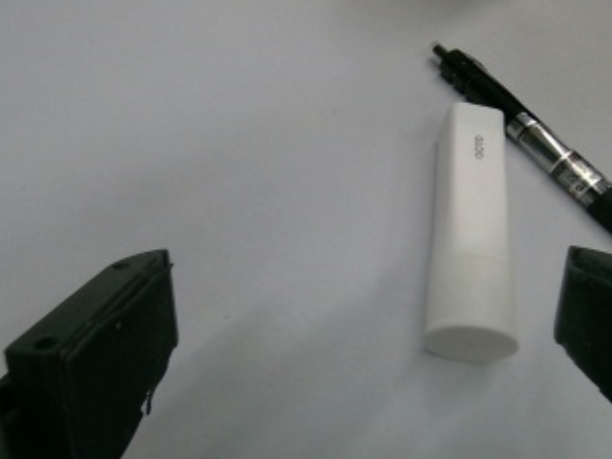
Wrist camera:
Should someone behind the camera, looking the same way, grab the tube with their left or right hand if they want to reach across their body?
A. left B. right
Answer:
A
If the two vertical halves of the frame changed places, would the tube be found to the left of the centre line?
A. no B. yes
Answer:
B
